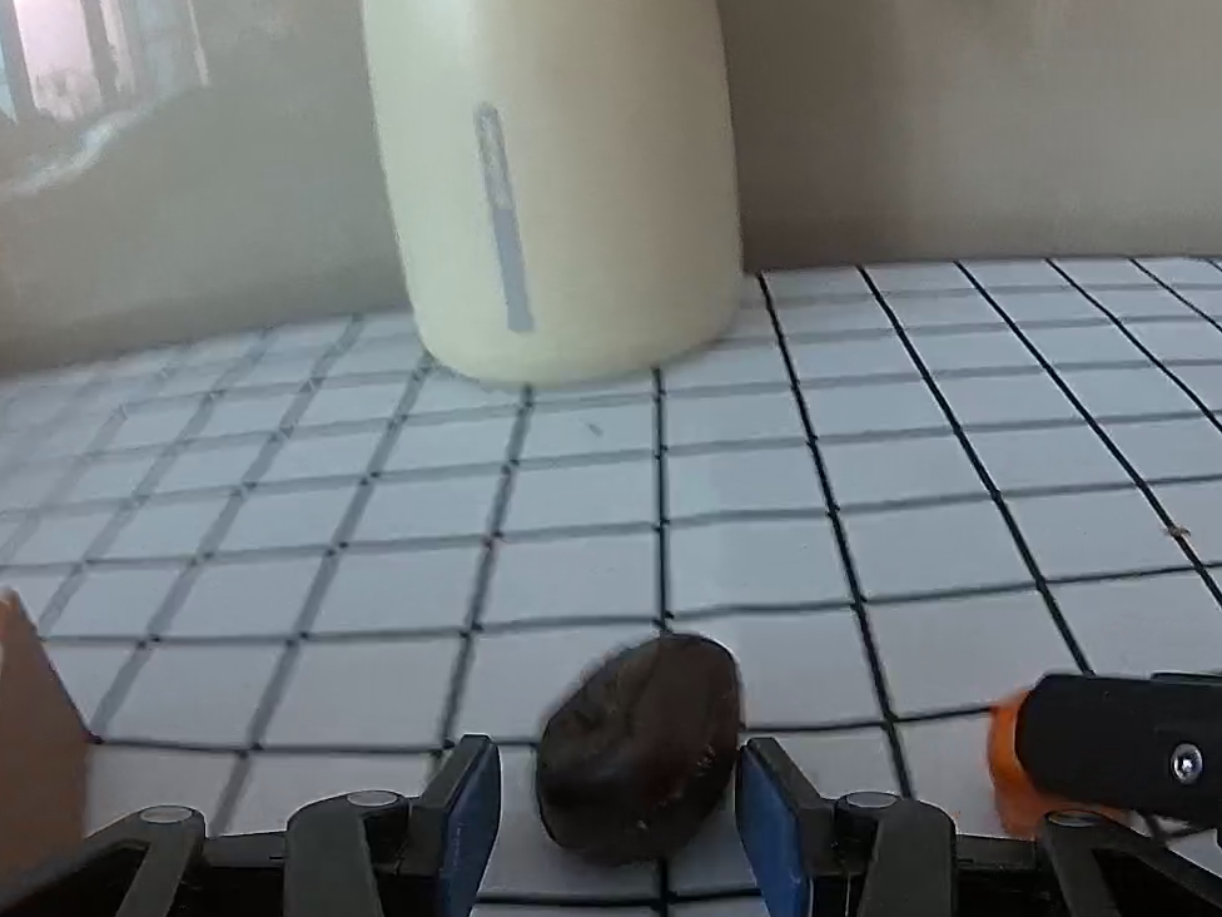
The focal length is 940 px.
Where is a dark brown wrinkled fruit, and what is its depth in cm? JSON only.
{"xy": [636, 756], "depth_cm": 13.7}
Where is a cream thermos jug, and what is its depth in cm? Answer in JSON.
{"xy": [540, 10], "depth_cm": 26.5}
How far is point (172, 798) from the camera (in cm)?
18.9
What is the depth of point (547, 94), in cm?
27.8
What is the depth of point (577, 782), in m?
0.14
